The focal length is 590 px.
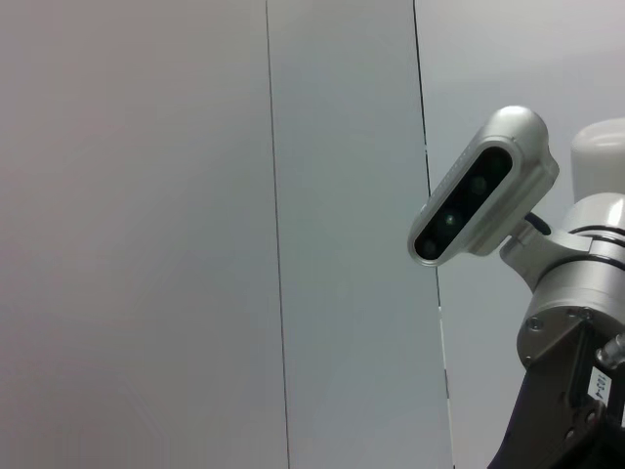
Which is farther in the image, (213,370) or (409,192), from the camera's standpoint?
(409,192)

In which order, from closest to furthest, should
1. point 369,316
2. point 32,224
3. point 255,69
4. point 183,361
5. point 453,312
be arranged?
point 32,224 < point 183,361 < point 255,69 < point 369,316 < point 453,312

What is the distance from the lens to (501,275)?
915mm

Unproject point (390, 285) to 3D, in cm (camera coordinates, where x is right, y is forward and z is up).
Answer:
(11.6, 82.4, -6.8)

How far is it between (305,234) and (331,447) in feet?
0.789

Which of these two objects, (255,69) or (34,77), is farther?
(255,69)

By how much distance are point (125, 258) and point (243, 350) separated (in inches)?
6.21

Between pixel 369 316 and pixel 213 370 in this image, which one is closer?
pixel 213 370

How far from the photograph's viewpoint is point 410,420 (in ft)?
2.718

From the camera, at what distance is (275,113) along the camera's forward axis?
659mm

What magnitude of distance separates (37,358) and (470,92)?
2.427ft

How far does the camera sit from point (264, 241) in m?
0.617

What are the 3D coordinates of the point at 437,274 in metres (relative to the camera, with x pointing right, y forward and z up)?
(0.211, 0.961, -0.060)

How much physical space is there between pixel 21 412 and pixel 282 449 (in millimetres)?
282

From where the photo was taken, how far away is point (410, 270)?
0.878m

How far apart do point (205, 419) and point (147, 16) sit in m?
0.358

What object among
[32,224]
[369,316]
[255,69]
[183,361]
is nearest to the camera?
[32,224]

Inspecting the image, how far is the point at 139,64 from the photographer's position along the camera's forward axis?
1.680 ft

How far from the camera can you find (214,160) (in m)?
0.571

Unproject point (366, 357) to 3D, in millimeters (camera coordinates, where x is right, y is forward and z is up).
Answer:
(77, 754, -152)

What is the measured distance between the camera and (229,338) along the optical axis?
1.840 feet

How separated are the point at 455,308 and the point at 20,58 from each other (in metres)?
0.720

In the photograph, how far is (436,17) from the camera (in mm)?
958
